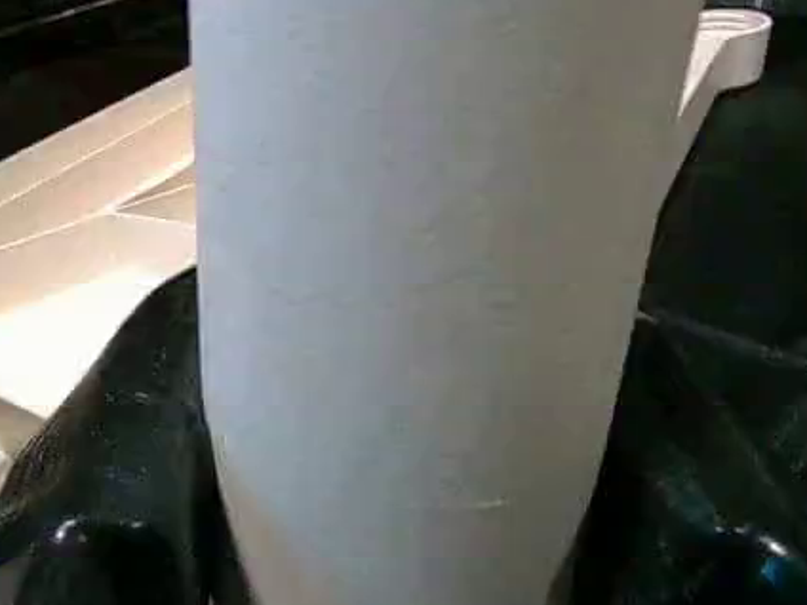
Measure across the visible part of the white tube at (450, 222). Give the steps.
Physical span ~ 4.0 cm
Opposite edges: (200, 222), (651, 222)
Span in the image = 651 - 200 = 451 px
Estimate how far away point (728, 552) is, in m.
0.06
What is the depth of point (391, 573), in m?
0.07
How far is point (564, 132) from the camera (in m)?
0.06
